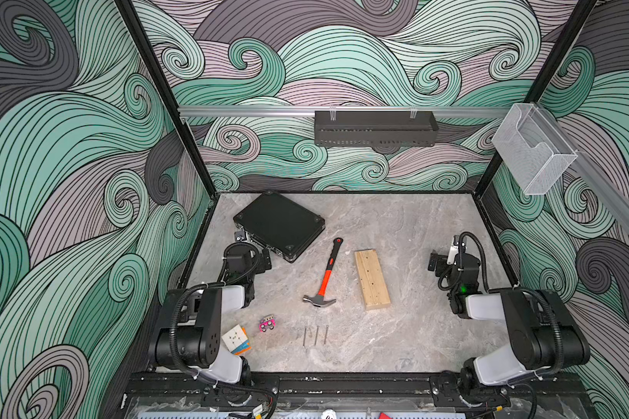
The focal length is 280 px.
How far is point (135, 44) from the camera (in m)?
0.80
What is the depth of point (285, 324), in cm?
87.0
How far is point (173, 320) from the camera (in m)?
0.43
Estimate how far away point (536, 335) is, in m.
0.46
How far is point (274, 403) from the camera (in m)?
0.74
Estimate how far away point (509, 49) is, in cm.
83.3
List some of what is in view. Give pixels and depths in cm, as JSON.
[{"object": "black hard case", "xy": [272, 219], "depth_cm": 105.9}]
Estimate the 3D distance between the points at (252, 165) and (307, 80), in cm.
42.4
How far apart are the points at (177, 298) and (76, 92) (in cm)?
52.3
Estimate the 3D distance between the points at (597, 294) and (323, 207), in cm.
89.3
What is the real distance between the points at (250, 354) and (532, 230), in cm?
99.4
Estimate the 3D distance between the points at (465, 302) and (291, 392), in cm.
51.5
